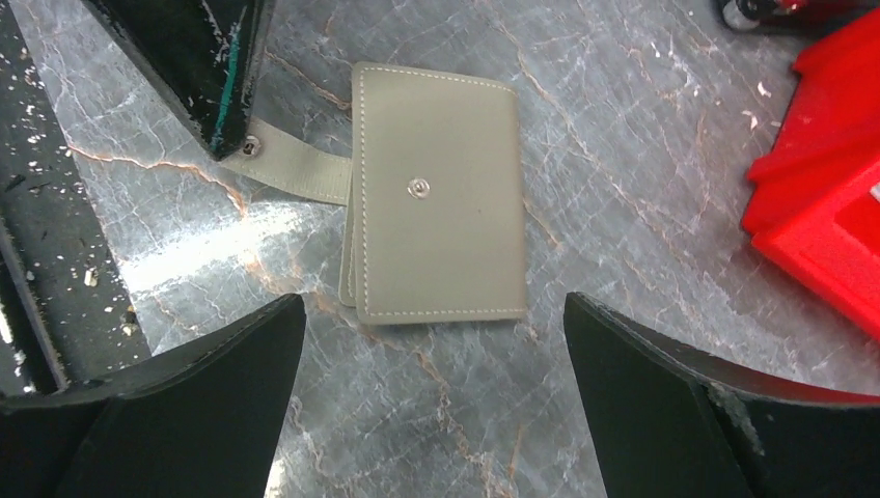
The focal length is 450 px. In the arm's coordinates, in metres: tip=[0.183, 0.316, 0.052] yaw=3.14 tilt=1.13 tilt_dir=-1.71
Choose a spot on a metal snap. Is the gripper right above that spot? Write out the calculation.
Metal snap: pixel (419, 189)
Spot straight below the gripper: (415, 309)
Offset right in the picture ~ 0.001 m
Offset up in the picture ~ 0.049 m
Picture right, in the arm's axes = (cos(yaw), sin(yaw)) = (cos(3.14), sin(3.14)) = (-1.000, 0.002)
Picture up, in the arm's axes = (-sin(yaw), cos(yaw)) = (-0.002, -1.000)
Move = offset right * picture right + offset up * picture up = 0.001 * (-1.000, 0.002) + 0.049 * (-0.002, -1.000) = (-0.001, -0.049) m
Target = tip + move = (0.183, 0.316) + (-0.001, -0.049) = (0.182, 0.267) m
Length of the move = sqrt((-0.001)**2 + (-0.049)**2) = 0.049 m
Lined up (within 0.02 m)? 0.049 >= 0.02, so no
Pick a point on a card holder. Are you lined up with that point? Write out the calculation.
Card holder: pixel (435, 217)
Spot straight below the gripper: (415, 309)
Offset right in the picture ~ 0.008 m
Offset up in the picture ~ 0.038 m
Picture right, in the arm's axes = (cos(yaw), sin(yaw)) = (cos(3.14), sin(3.14)) = (-1.000, 0.002)
Picture up, in the arm's axes = (-sin(yaw), cos(yaw)) = (-0.002, -1.000)
Move = offset right * picture right + offset up * picture up = 0.008 * (-1.000, 0.002) + 0.038 * (-0.002, -1.000) = (-0.008, -0.038) m
Target = tip + move = (0.183, 0.316) + (-0.008, -0.038) = (0.175, 0.278) m
Length of the move = sqrt((-0.008)**2 + (-0.038)**2) = 0.039 m
Lined up (within 0.02 m)? 0.039 >= 0.02, so no
